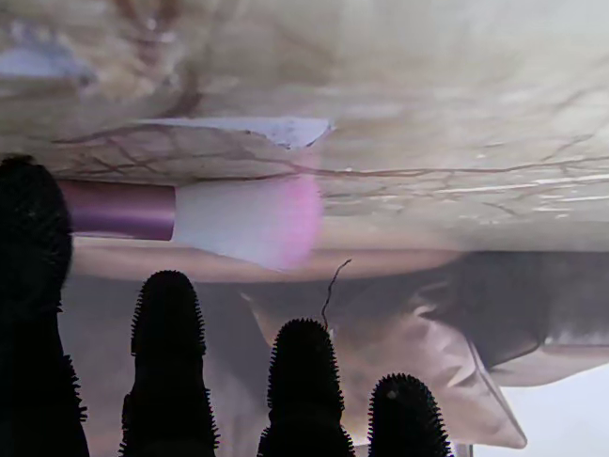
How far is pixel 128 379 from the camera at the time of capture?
44.8 centimetres

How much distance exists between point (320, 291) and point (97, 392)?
22.9 centimetres

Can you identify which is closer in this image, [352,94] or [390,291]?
[352,94]

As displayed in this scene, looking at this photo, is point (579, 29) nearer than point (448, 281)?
Yes

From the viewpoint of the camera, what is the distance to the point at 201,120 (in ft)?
0.218

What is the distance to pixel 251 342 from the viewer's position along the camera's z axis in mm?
476

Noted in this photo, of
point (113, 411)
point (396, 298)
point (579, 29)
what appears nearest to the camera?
point (579, 29)

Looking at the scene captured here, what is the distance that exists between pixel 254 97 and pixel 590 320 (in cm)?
54.2

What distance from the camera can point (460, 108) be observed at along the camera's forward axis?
69mm

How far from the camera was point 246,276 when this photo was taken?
0.490 m

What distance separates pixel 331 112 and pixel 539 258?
51.3cm

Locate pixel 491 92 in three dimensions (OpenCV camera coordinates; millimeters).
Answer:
(20, -15, 63)

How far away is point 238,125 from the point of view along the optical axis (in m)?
0.070

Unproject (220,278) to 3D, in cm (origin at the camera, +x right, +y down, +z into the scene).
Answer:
(-8.1, 4.8, 48.6)

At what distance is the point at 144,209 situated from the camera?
110 millimetres

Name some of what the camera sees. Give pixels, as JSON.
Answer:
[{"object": "makeup brush", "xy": [120, 212]}]

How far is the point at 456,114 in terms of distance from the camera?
71 mm

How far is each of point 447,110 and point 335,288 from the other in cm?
43.8
